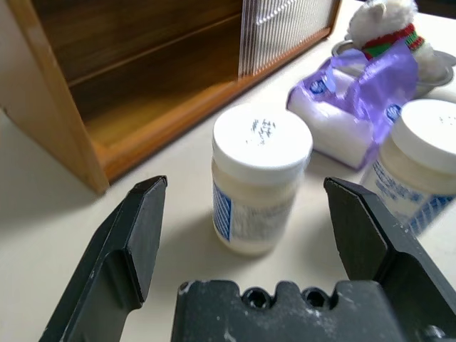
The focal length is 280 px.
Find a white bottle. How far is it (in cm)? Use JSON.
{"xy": [261, 142], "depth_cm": 15.3}
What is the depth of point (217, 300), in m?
0.060
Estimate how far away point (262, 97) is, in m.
0.316
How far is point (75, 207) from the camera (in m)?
0.209
